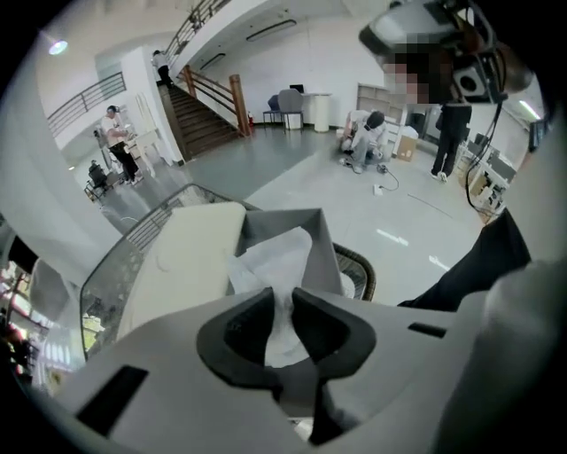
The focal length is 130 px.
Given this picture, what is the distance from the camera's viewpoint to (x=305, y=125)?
2.694 m

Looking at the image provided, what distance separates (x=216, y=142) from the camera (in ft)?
7.060

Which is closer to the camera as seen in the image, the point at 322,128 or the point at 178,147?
the point at 178,147

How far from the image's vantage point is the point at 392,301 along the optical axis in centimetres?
65.2

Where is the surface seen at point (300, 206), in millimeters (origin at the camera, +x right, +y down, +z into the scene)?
(186, -193, 1285)

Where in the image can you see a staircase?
[205, 107]

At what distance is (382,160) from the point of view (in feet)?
5.396

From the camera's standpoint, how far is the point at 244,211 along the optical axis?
198mm

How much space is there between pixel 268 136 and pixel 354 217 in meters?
2.157

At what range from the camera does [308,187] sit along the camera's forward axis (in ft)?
4.841

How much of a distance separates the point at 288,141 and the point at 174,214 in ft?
7.089

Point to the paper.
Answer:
[279,258]

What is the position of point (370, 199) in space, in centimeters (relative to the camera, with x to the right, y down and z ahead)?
(97.8, -29.6, 129.7)

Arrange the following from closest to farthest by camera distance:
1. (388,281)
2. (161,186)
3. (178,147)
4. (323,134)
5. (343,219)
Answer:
1. (388,281)
2. (343,219)
3. (161,186)
4. (178,147)
5. (323,134)

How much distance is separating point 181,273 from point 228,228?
0.268 feet

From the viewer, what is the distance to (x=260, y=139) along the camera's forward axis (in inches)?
83.27

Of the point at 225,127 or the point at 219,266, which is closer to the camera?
the point at 219,266

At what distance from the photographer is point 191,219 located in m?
0.184

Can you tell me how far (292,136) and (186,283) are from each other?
8.358 ft
